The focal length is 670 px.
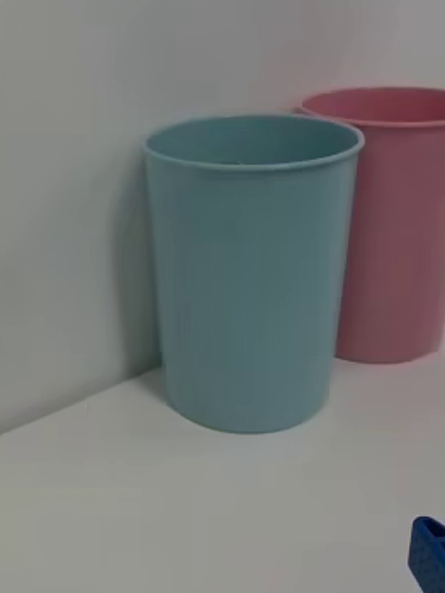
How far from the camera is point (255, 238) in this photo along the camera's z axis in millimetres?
473

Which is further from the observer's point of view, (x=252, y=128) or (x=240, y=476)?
(x=252, y=128)

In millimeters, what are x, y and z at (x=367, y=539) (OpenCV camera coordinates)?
(98, 164, 445)

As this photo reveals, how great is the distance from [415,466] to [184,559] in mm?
196

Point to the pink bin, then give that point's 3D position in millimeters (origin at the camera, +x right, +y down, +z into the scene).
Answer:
(405,223), at (152, -60, 580)

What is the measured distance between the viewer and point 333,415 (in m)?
0.576

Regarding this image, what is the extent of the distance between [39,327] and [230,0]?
30.8 centimetres

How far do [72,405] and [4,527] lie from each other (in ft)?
0.496

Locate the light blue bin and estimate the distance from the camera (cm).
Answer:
[250,272], 48.6 cm

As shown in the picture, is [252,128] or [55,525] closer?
[55,525]

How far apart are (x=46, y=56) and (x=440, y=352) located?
0.446m

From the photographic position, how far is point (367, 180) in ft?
1.852

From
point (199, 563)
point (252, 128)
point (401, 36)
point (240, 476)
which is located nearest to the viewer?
point (199, 563)

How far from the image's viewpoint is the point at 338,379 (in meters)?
0.625

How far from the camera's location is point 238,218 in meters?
0.465

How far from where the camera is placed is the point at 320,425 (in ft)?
1.848

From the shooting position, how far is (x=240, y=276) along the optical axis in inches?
19.17

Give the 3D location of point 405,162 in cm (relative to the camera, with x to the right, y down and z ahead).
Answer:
(14.4, -10.5, 55.6)

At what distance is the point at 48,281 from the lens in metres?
0.537
